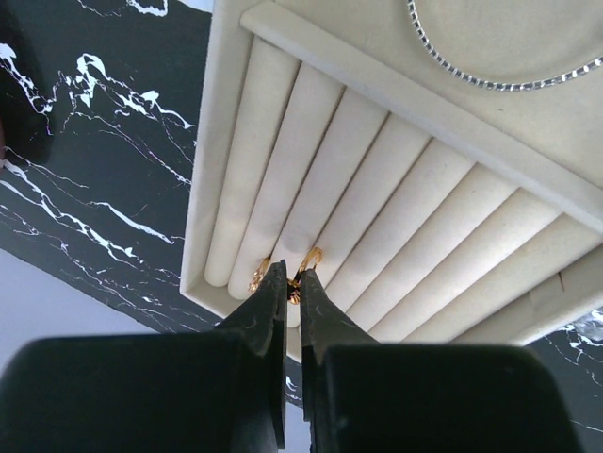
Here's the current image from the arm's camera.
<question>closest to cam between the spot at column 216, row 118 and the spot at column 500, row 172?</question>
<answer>spot at column 500, row 172</answer>
